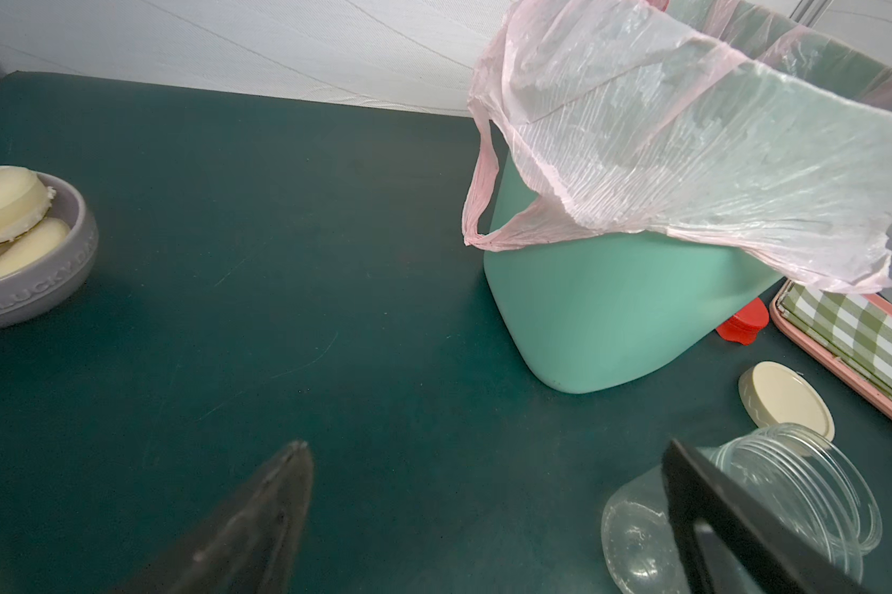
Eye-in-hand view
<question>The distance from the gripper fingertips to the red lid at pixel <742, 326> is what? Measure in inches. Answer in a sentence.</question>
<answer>The distance from the fingertips to the red lid at pixel <742, 326> is 17 in.</answer>
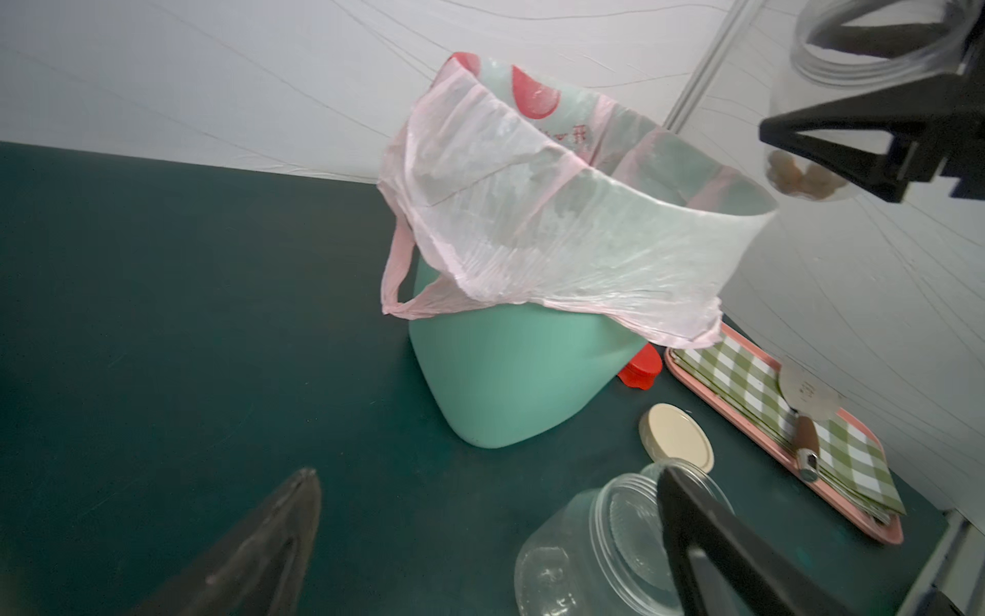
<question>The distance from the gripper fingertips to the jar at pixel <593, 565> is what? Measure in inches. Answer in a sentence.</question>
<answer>The distance from the fingertips to the jar at pixel <593, 565> is 5 in.</answer>
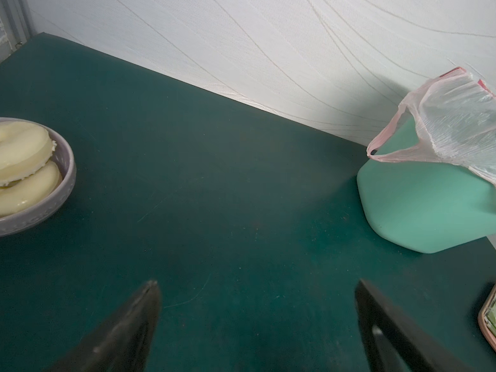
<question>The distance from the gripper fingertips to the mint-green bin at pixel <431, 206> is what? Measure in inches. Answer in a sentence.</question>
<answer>The distance from the fingertips to the mint-green bin at pixel <431, 206> is 14 in.</answer>
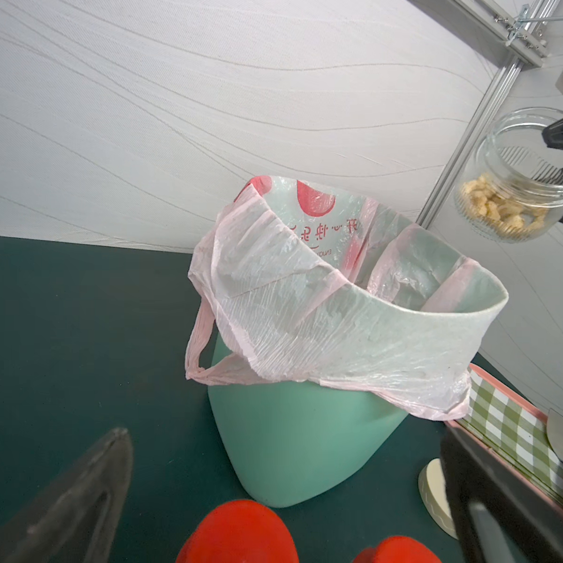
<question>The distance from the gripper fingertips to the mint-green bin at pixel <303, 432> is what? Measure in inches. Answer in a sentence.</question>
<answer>The distance from the fingertips to the mint-green bin at pixel <303, 432> is 7 in.</answer>
